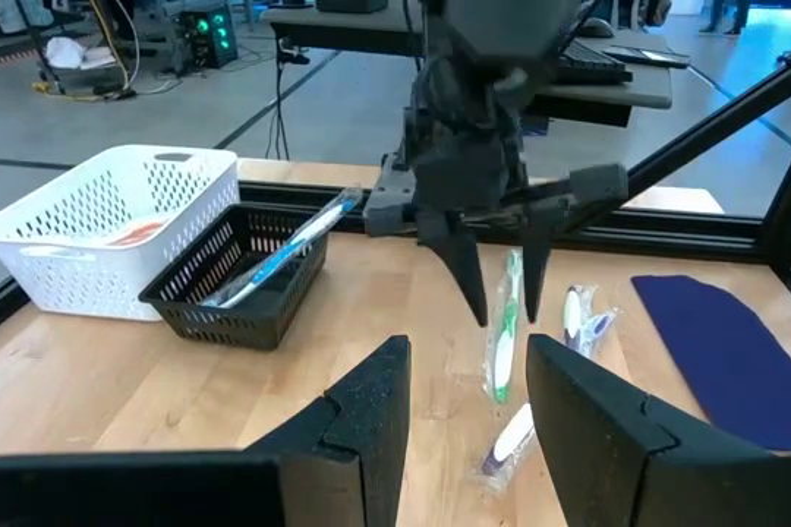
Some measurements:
What distance is the toothbrush @ (500, 359) from the robot's fingertips, in centimeters? Return JSON. Answer: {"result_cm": 28.2}
